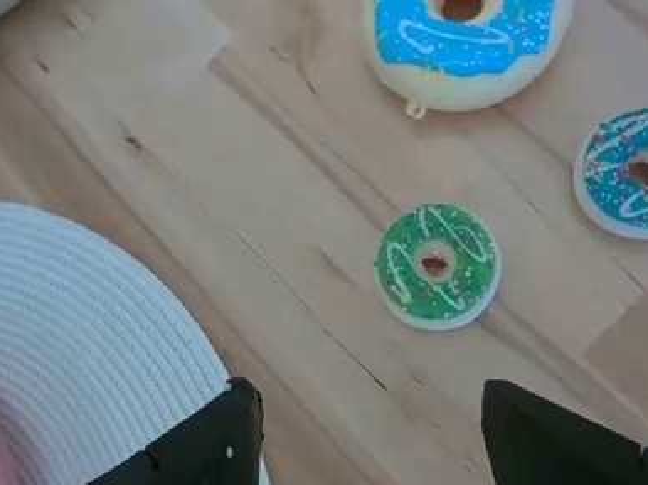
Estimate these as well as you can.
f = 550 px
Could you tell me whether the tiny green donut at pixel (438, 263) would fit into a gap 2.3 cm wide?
No
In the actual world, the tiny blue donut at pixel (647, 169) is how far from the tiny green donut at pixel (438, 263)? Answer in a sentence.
The tiny blue donut at pixel (647, 169) and the tiny green donut at pixel (438, 263) sit about 8.2 cm from each other.
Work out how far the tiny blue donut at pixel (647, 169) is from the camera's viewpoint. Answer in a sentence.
The camera is separated from the tiny blue donut at pixel (647, 169) by 19.9 cm.
